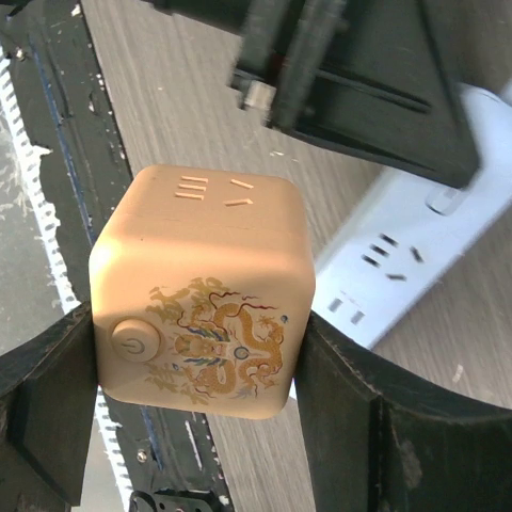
[INFO] the tan cube plug camera range (cm): 10.8
[INFO] the tan cube plug grip opening (cm): 5.4
